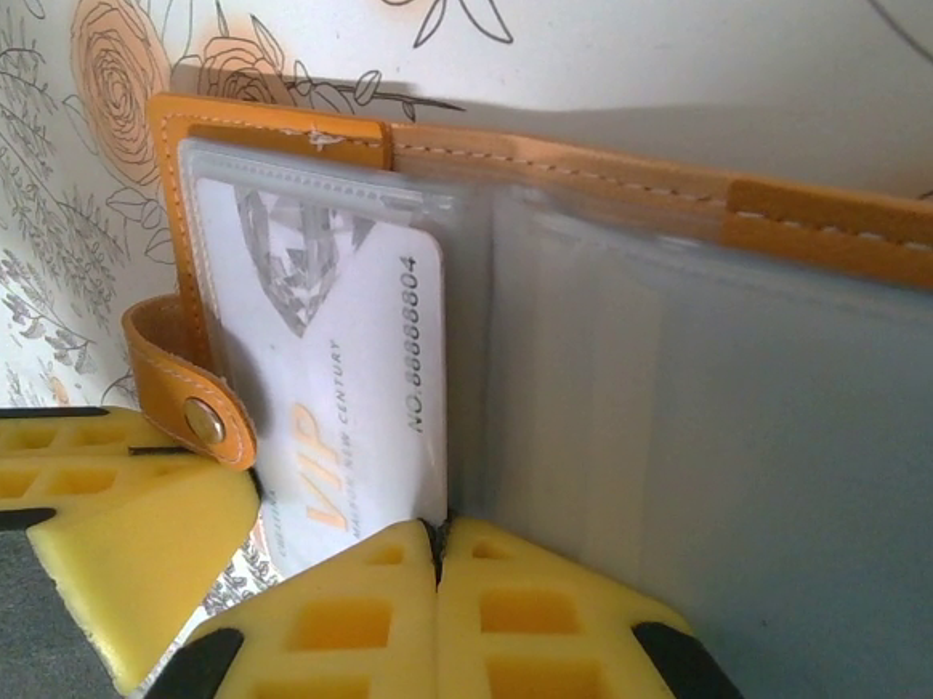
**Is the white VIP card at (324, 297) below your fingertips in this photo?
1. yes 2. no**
2. no

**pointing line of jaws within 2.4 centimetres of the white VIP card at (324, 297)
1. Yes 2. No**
2. No

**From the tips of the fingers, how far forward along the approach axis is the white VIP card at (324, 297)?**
12 millimetres

